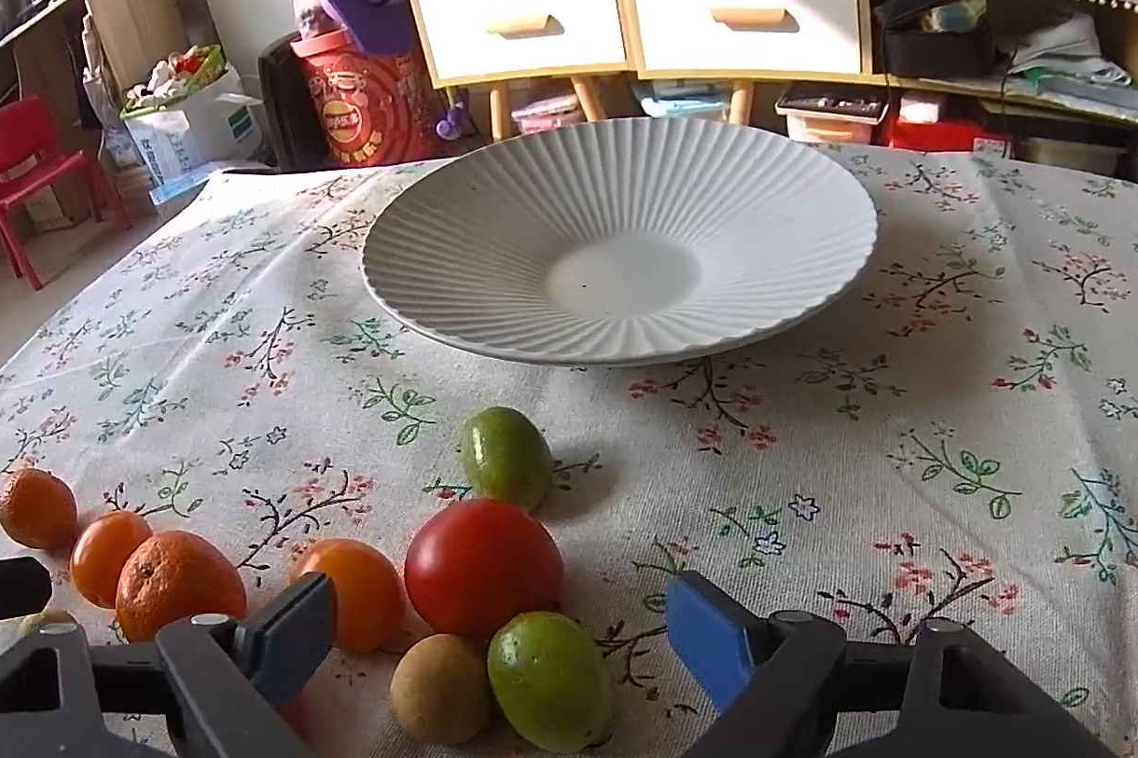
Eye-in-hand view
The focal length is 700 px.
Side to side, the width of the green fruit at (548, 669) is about 2.5 cm.
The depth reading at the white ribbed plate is 31.3 cm.
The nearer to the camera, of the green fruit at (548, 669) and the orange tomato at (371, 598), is the green fruit.
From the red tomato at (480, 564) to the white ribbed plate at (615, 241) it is 19.7 cm.
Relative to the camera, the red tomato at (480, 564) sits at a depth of 16.7 cm.
